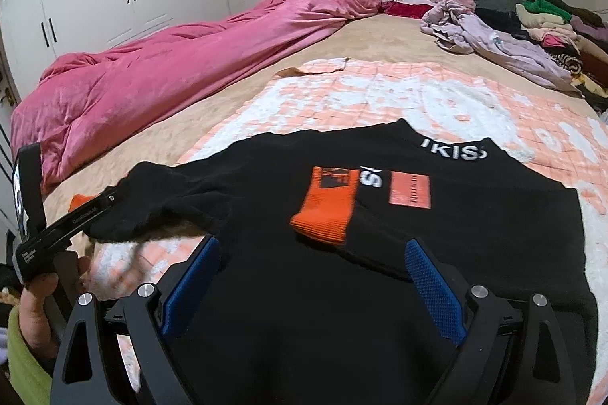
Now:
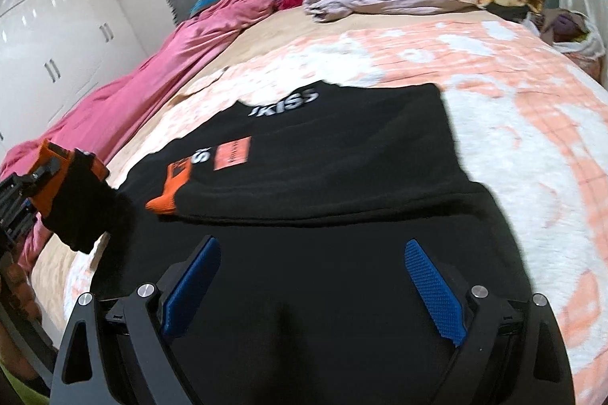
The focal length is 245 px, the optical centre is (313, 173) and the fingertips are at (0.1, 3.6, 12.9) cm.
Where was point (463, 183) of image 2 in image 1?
[586, 292]
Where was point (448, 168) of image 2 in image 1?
[581, 276]
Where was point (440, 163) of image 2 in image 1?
[577, 270]
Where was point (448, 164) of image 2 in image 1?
[581, 272]
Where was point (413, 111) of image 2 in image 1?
[564, 212]
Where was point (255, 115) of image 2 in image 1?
[427, 149]
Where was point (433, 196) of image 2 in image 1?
[571, 298]
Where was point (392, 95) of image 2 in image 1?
[548, 188]
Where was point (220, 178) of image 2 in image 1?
[392, 216]
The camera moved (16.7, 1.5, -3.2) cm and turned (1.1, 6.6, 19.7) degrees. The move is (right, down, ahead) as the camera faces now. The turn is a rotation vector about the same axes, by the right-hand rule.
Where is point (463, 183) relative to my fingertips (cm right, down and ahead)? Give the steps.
In image 1: (586, 292)
Lens distortion: too large to triangulate
Depth ≈ 15.6 cm
Right of the camera ≈ 11.1 cm
Down from the camera ≈ 0.8 cm
From the fingertips = (right, down, depth) − fingertips = (11.1, 0.8, 15.6) − (0.1, 3.6, 12.9) = (11.0, -2.8, 2.7) cm
Would closing now pinch that exact spot? no
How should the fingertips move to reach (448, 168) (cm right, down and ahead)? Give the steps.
In image 1: (581, 276)
Lens distortion: too large to triangulate
Depth ≈ 17.3 cm
Right of the camera ≈ 10.7 cm
Down from the camera ≈ -0.4 cm
From the fingertips = (right, down, depth) − fingertips = (10.7, -0.4, 17.3) − (0.1, 3.6, 12.9) = (10.6, -4.0, 4.4) cm
Would closing now pinch that exact spot? no
